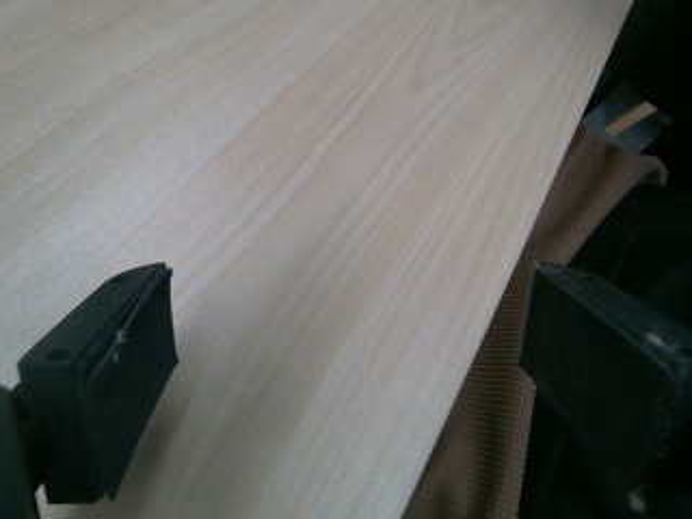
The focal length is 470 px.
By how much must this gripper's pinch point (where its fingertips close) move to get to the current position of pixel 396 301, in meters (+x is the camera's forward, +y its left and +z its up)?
(0.041, -0.016, -0.007)

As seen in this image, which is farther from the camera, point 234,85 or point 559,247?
point 559,247

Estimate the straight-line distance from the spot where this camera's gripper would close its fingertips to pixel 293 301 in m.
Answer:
0.032

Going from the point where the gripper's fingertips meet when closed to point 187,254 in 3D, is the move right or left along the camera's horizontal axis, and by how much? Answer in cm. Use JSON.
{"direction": "left", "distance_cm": 4.6}

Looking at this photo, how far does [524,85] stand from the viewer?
22.7cm

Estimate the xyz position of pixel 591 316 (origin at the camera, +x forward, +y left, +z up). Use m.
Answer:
(0.079, -0.039, -0.009)

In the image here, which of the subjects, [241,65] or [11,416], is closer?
[11,416]

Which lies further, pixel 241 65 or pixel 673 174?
pixel 673 174

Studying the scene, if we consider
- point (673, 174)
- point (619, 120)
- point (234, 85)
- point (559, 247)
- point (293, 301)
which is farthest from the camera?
point (619, 120)

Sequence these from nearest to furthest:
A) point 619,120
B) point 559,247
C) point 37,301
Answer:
point 37,301 → point 559,247 → point 619,120

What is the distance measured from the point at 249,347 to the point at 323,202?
55mm

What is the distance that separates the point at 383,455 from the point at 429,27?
183mm

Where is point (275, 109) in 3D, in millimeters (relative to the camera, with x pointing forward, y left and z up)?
(164, 25, 53)

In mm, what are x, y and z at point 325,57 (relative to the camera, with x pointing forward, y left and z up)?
(183, 8, 79)

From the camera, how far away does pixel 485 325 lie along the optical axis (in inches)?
6.51

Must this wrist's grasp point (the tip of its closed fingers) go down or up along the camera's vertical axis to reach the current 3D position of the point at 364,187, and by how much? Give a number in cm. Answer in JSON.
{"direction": "up", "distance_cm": 3.2}

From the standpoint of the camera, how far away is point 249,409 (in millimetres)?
123

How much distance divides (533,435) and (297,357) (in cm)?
13.6

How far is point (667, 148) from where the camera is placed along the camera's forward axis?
42.8 cm

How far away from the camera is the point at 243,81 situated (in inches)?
6.41

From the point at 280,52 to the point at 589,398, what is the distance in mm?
152

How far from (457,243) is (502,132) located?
6.5 cm

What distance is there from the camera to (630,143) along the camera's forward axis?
4.071ft

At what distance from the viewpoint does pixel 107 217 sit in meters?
0.126

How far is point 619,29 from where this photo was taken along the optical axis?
0.933ft

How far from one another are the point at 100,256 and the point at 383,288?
3.38 inches

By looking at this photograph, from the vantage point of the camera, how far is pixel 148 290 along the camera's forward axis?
0.271ft
